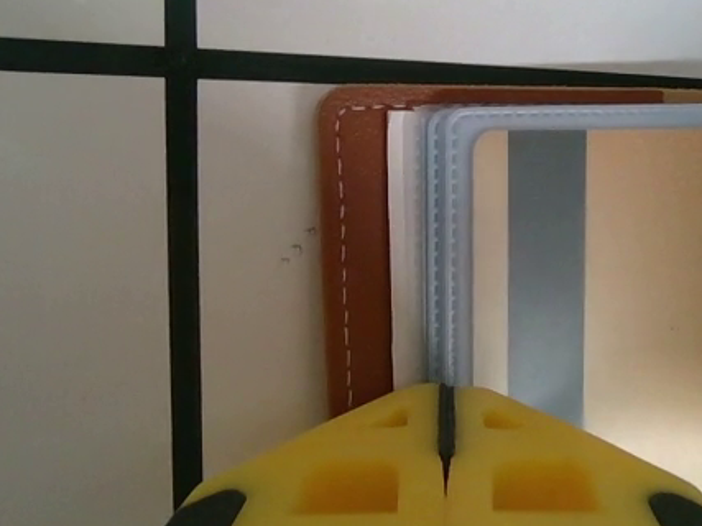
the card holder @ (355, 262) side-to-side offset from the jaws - 1.3 centimeters to the left.
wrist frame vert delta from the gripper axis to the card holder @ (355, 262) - 2.1 centimeters up.
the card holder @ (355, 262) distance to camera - 9.2 centimeters.
